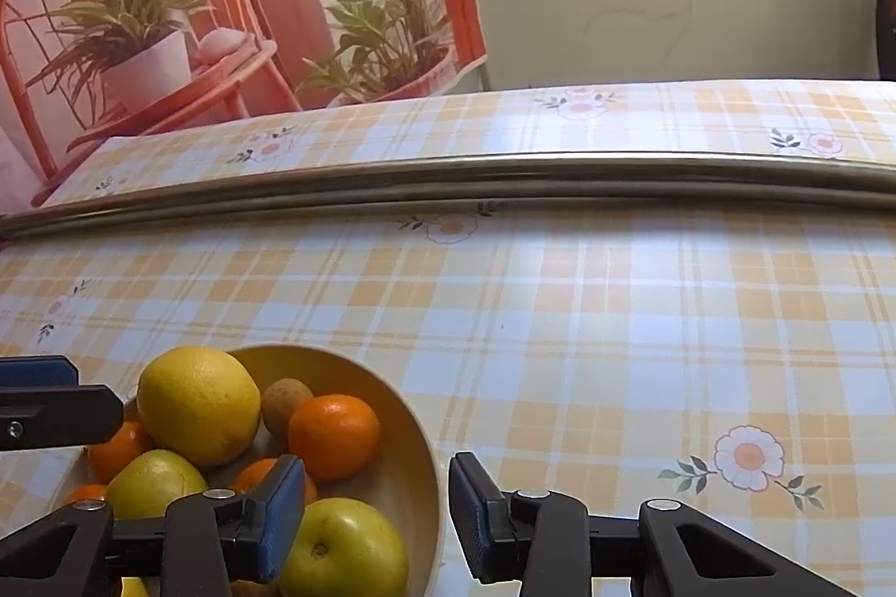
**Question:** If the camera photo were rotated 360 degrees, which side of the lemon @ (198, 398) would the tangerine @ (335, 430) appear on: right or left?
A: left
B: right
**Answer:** B

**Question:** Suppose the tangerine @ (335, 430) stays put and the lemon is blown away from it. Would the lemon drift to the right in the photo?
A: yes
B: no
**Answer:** B

